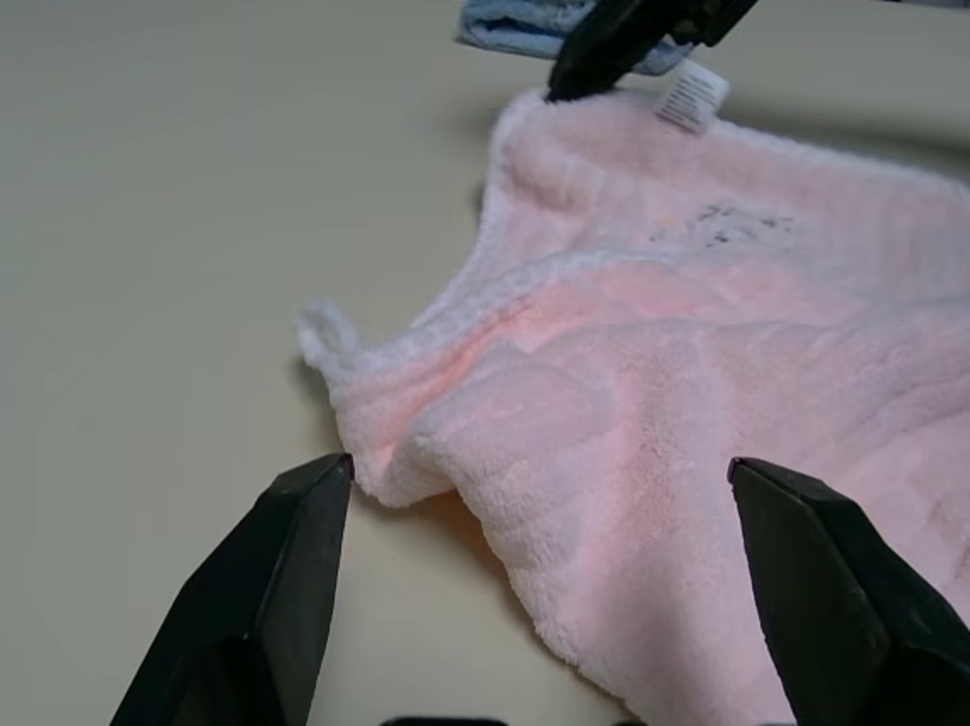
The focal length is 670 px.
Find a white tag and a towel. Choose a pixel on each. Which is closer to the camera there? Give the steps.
White tag: pixel (692, 102), depth ≈ 32.3 cm
Towel: pixel (676, 303), depth ≈ 22.9 cm
Depths: 22.9 < 32.3
Closer: towel
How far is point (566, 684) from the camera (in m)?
0.164
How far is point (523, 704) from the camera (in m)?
0.161
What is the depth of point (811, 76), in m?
0.489
